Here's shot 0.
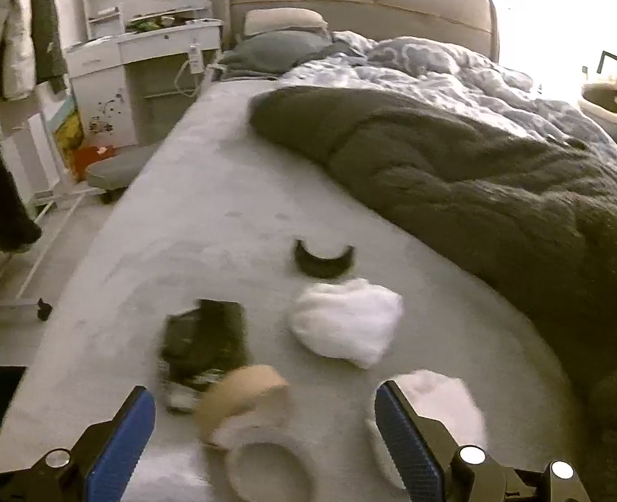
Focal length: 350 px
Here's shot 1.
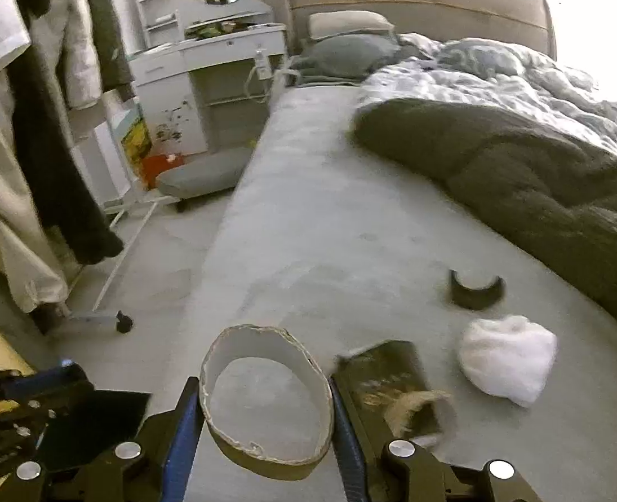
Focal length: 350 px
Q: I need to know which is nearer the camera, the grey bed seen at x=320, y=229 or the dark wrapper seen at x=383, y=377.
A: the dark wrapper
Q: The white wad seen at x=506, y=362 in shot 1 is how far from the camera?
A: roughly 0.182 m
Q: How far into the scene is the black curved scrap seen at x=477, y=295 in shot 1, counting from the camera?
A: roughly 0.261 m
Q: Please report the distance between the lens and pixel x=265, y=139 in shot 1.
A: roughly 0.684 m
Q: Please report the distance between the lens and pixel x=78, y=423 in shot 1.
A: roughly 0.349 m
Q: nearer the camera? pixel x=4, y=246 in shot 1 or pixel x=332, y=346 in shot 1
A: pixel x=332, y=346 in shot 1
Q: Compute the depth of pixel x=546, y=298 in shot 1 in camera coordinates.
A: roughly 0.259 m
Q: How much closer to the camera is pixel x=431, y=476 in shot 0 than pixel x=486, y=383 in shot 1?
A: 0.123 m
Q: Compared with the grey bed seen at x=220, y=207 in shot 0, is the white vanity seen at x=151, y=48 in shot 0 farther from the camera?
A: yes
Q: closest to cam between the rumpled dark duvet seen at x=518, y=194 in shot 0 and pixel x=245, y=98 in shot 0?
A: the rumpled dark duvet seen at x=518, y=194 in shot 0
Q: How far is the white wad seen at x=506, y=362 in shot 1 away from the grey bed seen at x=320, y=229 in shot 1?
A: roughly 0.239 m
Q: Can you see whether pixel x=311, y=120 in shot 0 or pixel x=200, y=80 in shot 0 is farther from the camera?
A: pixel x=200, y=80 in shot 0
